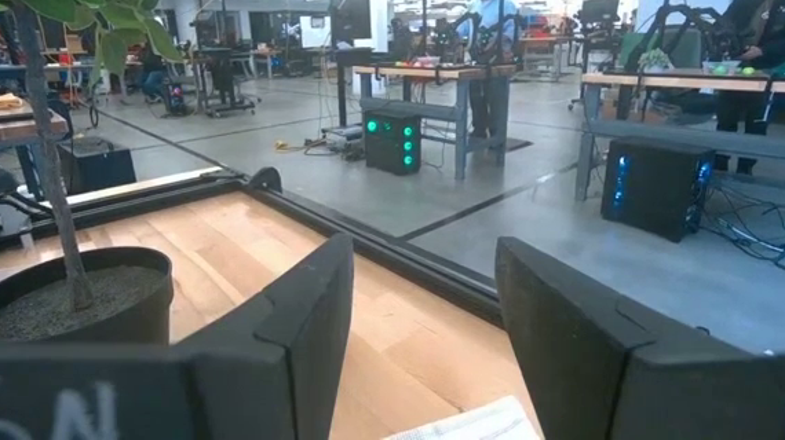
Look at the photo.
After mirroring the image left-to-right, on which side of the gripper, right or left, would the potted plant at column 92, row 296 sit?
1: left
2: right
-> 2
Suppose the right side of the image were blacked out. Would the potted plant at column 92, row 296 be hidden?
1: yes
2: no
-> 2
